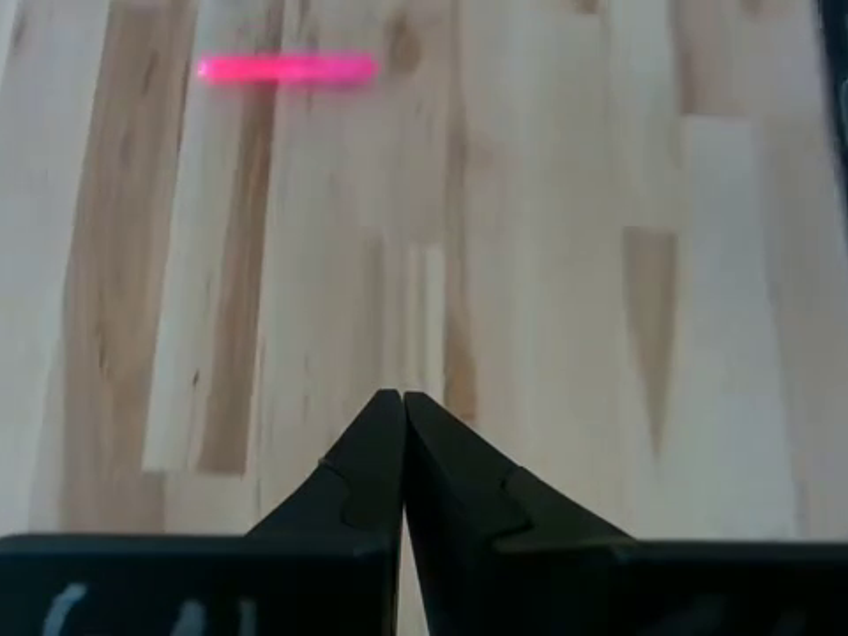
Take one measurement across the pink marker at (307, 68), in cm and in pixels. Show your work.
Real span ≈ 9.1 cm
Edge pixels: (198, 68), (377, 68)
Span in pixels = 377 - 198 = 179 px
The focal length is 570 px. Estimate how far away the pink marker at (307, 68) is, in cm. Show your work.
Distance from the camera = focal length * real span / span in pixels = 570 * 9.1 / 179 = 29.0 cm
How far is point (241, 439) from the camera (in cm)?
25.1
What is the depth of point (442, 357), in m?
0.270
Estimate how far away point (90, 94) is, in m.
0.277
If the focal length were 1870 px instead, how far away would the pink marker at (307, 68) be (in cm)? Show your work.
Distance from the camera = focal length * real span / span in pixels = 1870 * 9.1 / 179 = 95.1 cm
